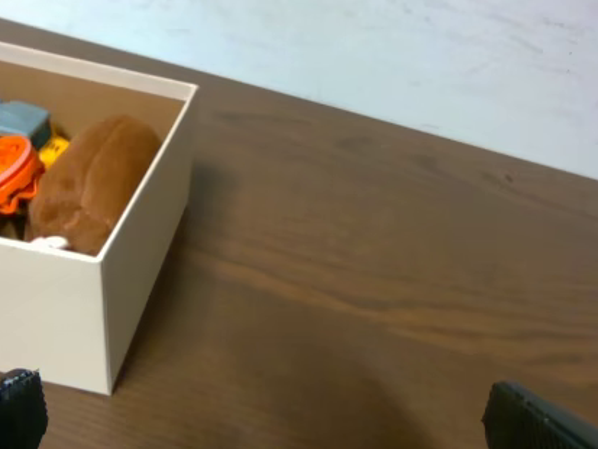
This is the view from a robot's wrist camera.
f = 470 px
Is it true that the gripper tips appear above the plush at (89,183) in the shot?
No
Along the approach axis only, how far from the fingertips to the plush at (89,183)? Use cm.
Approximately 18.4 cm
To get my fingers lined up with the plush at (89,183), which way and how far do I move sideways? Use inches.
Left by 3.9 in
